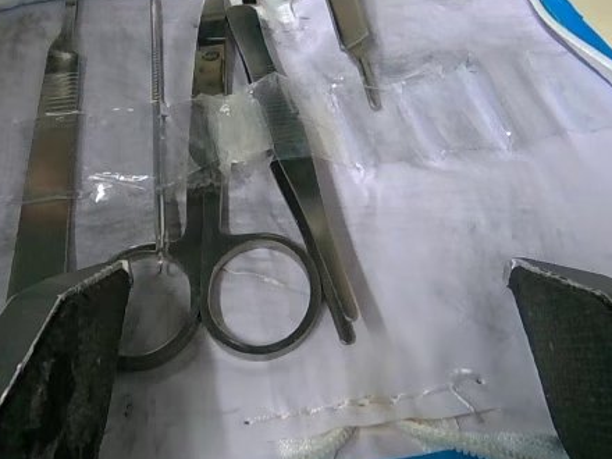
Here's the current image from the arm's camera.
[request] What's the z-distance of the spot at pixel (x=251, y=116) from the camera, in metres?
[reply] The spot at pixel (x=251, y=116) sits about 0.124m away.
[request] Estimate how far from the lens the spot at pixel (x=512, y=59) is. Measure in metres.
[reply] Looks like 0.141m.
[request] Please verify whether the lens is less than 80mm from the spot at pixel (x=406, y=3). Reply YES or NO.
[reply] NO
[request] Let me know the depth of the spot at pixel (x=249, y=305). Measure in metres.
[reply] Looks like 0.102m.
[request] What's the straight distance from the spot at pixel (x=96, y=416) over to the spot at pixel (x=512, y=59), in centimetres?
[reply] Close to 12.5cm.
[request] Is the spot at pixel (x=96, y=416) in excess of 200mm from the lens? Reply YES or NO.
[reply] NO
